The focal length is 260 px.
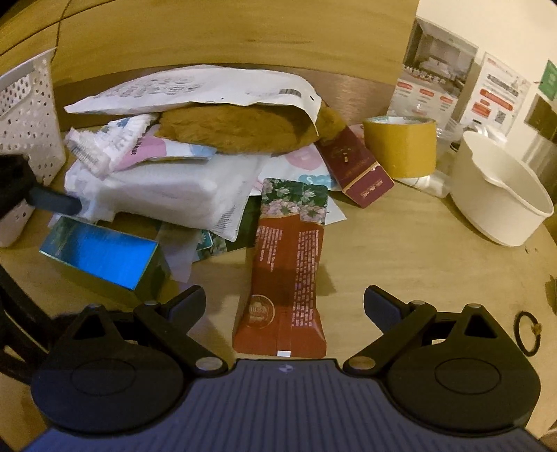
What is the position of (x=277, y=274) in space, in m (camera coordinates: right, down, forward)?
(-0.006, 0.034, 0.179)

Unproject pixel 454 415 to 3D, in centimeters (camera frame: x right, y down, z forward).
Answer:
(3.4, 3.8, 3.3)

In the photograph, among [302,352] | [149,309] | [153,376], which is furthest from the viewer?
[302,352]

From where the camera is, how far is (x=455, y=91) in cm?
34.4

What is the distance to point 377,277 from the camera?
8.21 inches

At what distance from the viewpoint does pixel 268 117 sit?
7.61 inches

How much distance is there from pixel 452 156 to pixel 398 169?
13.8cm

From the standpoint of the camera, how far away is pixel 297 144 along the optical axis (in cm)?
21.8

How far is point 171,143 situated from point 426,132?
251 millimetres

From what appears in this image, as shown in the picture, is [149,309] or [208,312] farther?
[208,312]

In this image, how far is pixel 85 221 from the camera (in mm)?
192

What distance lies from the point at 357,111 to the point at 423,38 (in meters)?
0.17

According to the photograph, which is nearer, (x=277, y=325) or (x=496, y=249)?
(x=277, y=325)

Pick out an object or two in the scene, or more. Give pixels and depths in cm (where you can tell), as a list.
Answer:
- red snack pouch (285, 278): 17.7 cm
- yellow tape roll (400, 146): 24.6 cm
- black hair tie (529, 334)
- white mailer (209, 89): 19.0 cm
- maroon box (355, 167): 23.3 cm
- white bowl (501, 195): 20.6 cm

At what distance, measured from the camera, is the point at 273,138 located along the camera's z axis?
0.20 metres

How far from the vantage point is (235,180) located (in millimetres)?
201

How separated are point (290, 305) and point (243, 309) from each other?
0.116ft

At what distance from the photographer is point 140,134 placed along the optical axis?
0.629 ft
